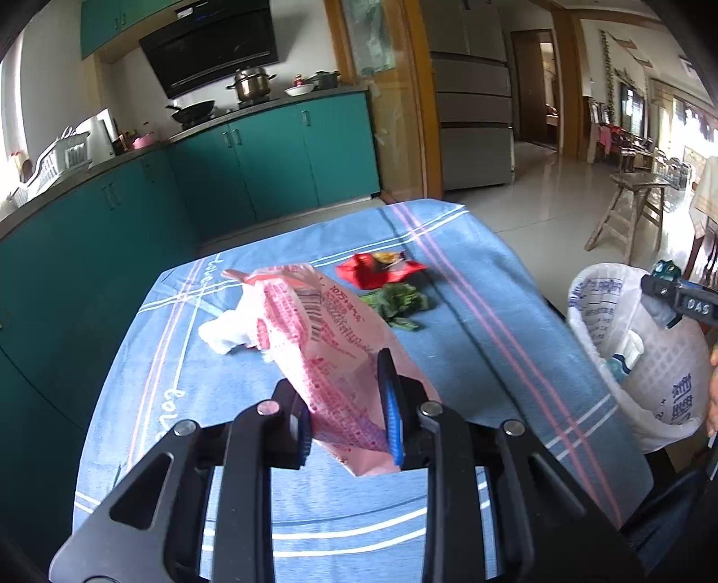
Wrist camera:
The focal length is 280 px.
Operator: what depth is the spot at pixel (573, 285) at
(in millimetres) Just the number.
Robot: 256
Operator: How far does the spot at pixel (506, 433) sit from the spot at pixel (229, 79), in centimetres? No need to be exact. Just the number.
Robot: 229
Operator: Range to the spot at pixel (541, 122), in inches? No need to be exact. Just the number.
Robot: 128
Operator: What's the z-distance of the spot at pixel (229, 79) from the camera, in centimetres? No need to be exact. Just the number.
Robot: 145
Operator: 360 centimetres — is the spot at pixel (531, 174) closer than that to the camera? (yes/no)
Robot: yes
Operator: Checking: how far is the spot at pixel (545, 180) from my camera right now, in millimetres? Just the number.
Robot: 1844
